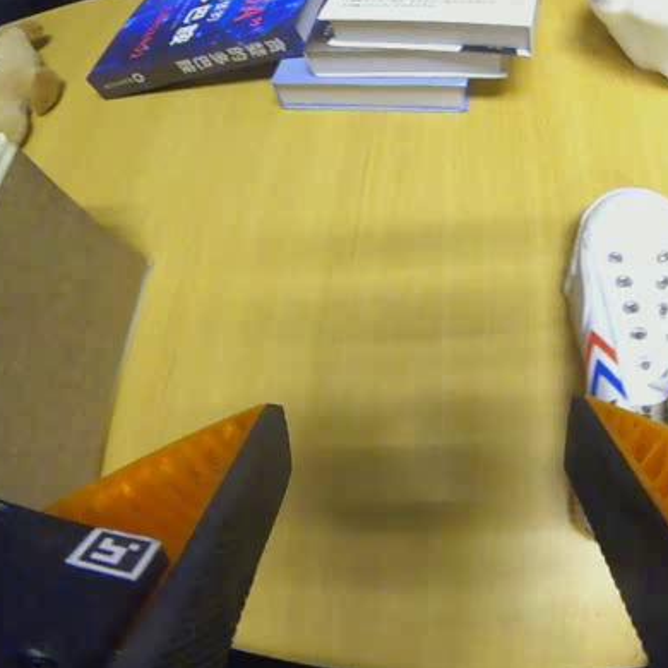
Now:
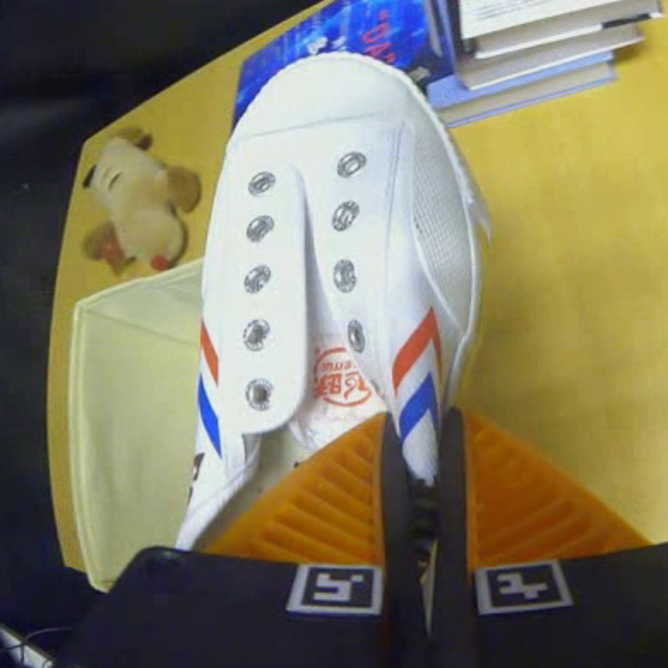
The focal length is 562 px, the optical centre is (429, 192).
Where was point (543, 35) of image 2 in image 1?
[399, 39]
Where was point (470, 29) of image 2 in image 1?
[327, 12]
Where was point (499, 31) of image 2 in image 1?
[353, 21]
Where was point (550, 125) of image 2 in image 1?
[375, 136]
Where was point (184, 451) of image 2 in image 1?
out of view
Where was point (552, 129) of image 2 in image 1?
[375, 140]
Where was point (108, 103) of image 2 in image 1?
out of view
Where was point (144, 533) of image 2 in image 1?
out of view
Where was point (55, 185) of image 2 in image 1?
out of view
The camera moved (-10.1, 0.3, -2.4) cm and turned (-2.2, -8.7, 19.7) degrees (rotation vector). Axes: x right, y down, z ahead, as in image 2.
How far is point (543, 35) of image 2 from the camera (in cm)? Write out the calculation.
Same point in image 1: (399, 39)
Lens distortion: too large to triangulate
Depth by eye ≈ 42.9 cm
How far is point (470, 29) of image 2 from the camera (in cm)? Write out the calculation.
Same point in image 1: (327, 12)
Lens distortion: too large to triangulate
Depth by eye ≈ 43.4 cm
